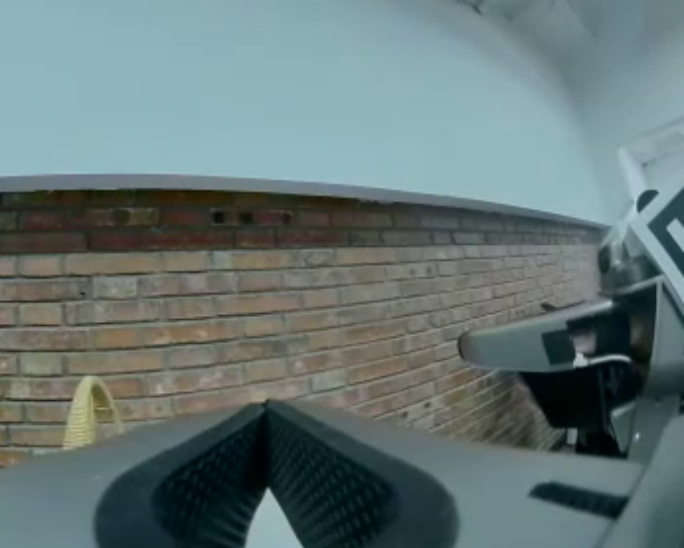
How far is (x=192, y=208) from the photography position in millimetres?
677

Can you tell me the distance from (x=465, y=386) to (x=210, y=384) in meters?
0.975

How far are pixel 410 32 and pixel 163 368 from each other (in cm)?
152.4

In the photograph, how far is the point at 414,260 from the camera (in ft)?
3.520

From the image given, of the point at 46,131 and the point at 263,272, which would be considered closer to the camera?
the point at 46,131

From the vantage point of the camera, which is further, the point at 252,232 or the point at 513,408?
the point at 513,408

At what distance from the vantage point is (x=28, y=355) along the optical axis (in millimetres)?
430

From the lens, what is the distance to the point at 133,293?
1.912 feet

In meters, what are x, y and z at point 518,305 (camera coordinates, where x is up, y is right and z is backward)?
(-0.160, 0.886, -1.467)

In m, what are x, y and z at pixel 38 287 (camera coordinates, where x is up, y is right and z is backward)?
(-0.044, -0.674, -0.457)

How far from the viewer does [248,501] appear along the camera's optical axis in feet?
0.299

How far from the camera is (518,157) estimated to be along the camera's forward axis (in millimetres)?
1384

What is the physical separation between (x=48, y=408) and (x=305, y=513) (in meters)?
0.768

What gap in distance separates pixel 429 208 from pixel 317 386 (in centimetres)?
76.9

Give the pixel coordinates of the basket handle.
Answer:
(93, 414)

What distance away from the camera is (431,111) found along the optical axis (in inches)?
40.82

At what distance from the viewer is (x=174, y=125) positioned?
540 millimetres

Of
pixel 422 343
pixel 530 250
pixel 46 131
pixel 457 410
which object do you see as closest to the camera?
pixel 46 131
